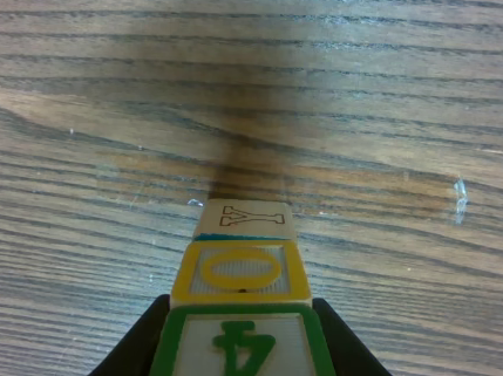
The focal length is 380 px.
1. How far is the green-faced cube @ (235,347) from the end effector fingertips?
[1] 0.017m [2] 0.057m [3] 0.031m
3
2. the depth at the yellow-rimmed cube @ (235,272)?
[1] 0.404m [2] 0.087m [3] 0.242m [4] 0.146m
2
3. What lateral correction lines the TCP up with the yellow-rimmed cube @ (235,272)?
left by 0.004m
